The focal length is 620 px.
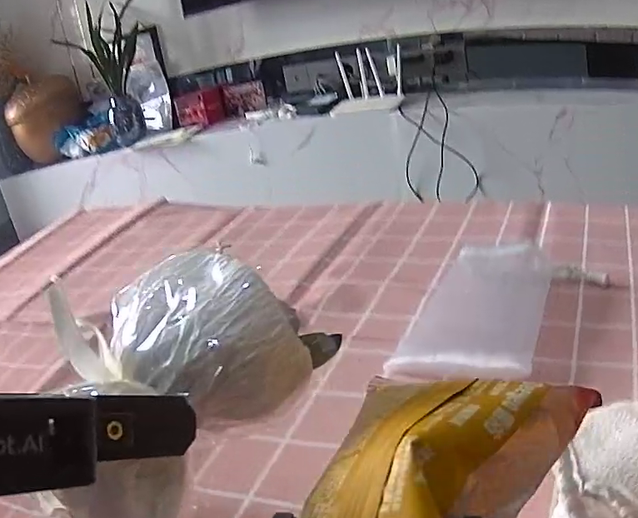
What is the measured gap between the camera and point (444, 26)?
1.69 meters

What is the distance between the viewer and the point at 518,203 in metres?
0.60

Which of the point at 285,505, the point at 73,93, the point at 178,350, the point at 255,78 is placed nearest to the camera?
the point at 178,350

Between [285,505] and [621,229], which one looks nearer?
[285,505]

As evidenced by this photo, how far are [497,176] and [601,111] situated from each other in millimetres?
324

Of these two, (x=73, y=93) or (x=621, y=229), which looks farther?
(x=73, y=93)

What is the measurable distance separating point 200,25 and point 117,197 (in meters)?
0.66

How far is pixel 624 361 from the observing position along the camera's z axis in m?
0.34

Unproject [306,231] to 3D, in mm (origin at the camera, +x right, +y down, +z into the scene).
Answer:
(-13, -28, 637)

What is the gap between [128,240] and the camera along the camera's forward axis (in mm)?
753

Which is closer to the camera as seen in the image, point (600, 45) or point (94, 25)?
point (600, 45)

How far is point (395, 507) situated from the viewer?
117 mm

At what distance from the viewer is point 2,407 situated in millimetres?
107

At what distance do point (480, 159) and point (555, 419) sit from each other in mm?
1491

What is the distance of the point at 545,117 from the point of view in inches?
56.75

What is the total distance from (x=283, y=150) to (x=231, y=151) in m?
0.18

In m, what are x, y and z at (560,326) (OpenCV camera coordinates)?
(0.158, 0.041, 0.387)

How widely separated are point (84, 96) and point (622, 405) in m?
2.45

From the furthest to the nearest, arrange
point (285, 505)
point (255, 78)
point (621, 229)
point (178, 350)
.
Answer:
point (255, 78) > point (621, 229) > point (285, 505) > point (178, 350)

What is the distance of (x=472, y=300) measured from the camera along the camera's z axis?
0.41 meters

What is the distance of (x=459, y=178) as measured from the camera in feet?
5.27

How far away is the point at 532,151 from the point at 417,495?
1501 mm

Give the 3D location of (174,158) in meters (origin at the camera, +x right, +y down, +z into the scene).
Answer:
(-0.463, -0.332, 1.964)
